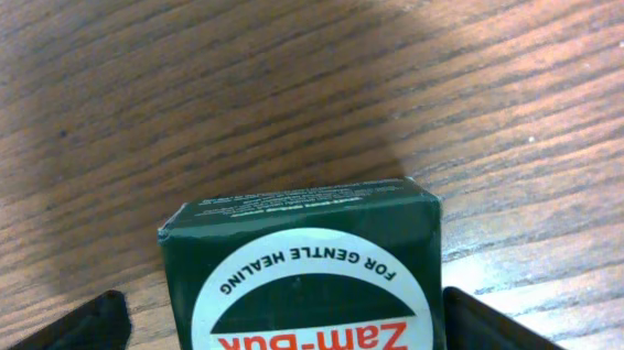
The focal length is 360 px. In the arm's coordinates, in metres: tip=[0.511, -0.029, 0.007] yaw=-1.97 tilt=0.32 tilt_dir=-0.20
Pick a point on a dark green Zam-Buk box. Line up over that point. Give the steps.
Dark green Zam-Buk box: pixel (304, 266)
Going straight down, the gripper lands at: (271, 307)
Gap right in the picture: about 0.007 m
Gap up in the picture: about 0.018 m
Picture right, in the arm's axes = (cos(yaw), sin(yaw)) = (cos(-1.97), sin(-1.97)) = (-0.389, -0.921)
Picture up, in the arm's axes = (-sin(yaw), cos(yaw)) = (0.921, -0.389)
Move = gap right * picture right + gap up * picture up = 0.007 * (-0.389, -0.921) + 0.018 * (0.921, -0.389) = (0.014, -0.013) m
New position = tip + move = (0.511, -0.029) + (0.014, -0.013) = (0.525, -0.042) m
Length of the move = sqrt(0.014^2 + (-0.013)^2) = 0.019 m
Lined up already (within 0.02 m)? 0.019 < 0.02, so yes
